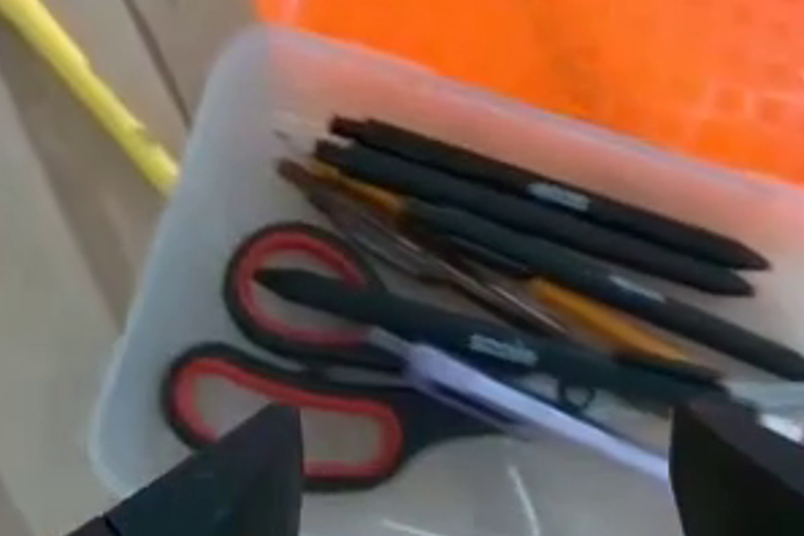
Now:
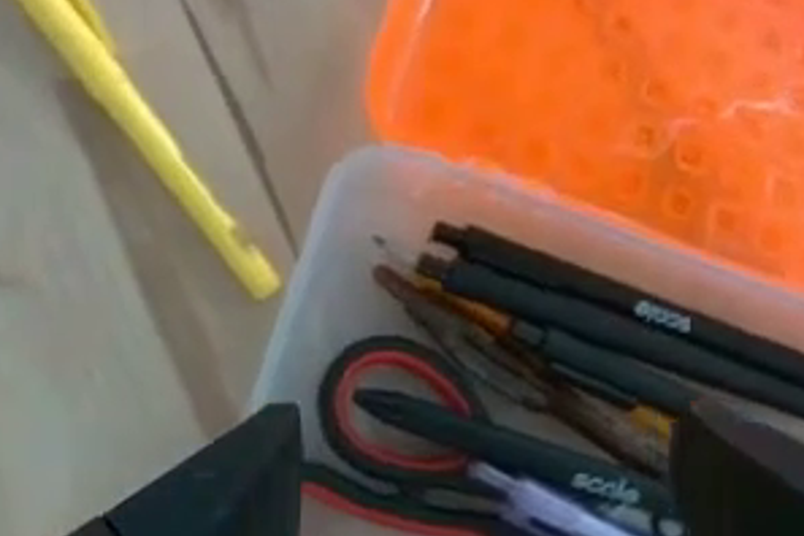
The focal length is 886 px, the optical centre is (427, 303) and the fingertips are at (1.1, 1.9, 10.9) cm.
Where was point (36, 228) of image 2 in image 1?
out of view
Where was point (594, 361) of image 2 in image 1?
[488, 234]
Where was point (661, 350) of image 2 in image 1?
[558, 227]
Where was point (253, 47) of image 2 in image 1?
out of view
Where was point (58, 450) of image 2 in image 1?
out of view
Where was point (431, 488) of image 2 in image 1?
[335, 364]
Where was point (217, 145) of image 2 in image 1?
[123, 56]
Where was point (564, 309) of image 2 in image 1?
[461, 191]
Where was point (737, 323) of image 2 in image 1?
[635, 201]
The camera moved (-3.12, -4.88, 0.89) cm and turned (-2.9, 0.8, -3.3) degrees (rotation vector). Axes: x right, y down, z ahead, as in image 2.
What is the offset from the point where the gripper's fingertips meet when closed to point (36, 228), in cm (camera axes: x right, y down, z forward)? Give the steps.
Same point in image 1: out of view, so can't triangulate
Estimated depth ≈ 24.2 cm
Right of the camera = (x - centre x) · depth / focal length = (36 - 427) · 24.2 / 886 = -10.7 cm
Down from the camera = (y - centre y) · depth / focal length = (228 - 303) · 24.2 / 886 = -2.0 cm
Offset = (right, down, depth) - fingertips = (-10.7, -2.0, 24.2) - (1.1, 1.9, 10.9) = (-11.8, -3.9, 13.3) cm
Is that point where the fingertips would close? no
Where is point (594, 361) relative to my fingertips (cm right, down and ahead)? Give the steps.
Same point in image 1: (488, 234)
Lens distortion: small
Corrected for the turn = (488, 234) rotated by (2.9, -0.8, 3.3) degrees = (481, 192)
Shift in y = 192 - 361 = -169 px
Pixels from centre = 192 - 303 = -111 px
Depth = (focal length · move down - pixels from centre · move ahead) / shift = (886 · (-4.88) - (-111) · 0.89) / (-169) = (-4323.68 - (-98.79)) / (-169) = -4224.89 / (-169) = 25.0 cm
Right of the camera = (x - centre x) · depth / focal length = (594 - 427) · 25.0 / 886 = 4.7 cm
Down from the camera = (y - centre y) · depth / focal length = (361 - 303) · 25.0 / 886 = 1.6 cm
Offset = (right, down, depth) - fingertips = (4.7, 1.6, 25.0) - (1.1, 1.9, 10.9) = (3.6, -0.3, 14.1) cm
Is that point where the fingertips would close? no
